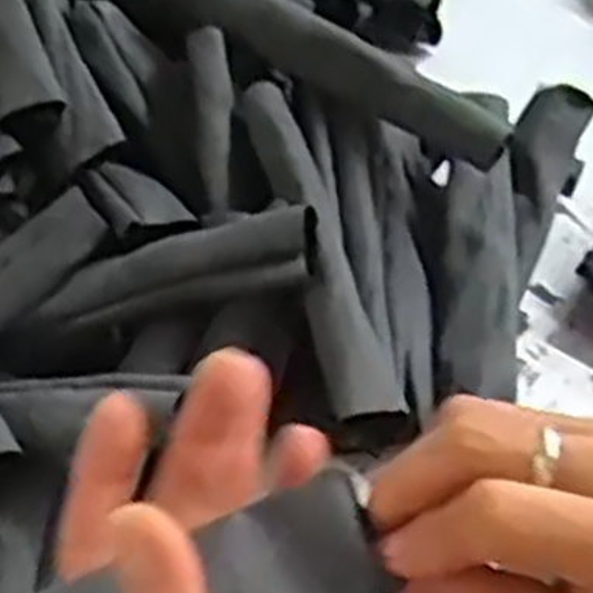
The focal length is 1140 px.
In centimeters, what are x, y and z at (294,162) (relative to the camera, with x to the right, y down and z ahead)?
(-0.2, -5.9, 51.7)

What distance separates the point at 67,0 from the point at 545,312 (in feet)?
0.976

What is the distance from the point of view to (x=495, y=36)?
0.791 m

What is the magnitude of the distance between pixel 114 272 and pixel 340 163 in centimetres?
11.9

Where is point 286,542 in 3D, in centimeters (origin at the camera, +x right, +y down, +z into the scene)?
(-0.3, 6.8, 31.3)

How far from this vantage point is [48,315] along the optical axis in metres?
0.507

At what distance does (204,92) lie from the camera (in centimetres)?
54.7

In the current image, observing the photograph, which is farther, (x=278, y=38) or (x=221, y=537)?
(x=278, y=38)

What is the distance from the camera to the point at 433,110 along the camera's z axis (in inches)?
21.18

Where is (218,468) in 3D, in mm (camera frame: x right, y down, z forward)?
(-22, 48, 318)

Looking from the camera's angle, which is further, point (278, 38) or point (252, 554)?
point (278, 38)

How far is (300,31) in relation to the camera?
1.828 feet

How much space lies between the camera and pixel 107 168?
55.9 cm

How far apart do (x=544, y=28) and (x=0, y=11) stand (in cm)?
38.9

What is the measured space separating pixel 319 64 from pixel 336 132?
35 millimetres

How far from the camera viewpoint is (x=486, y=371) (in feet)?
1.682

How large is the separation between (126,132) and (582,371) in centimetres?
24.9

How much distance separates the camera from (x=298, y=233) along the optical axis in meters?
0.477

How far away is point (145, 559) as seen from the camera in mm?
269

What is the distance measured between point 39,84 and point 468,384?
0.775 ft
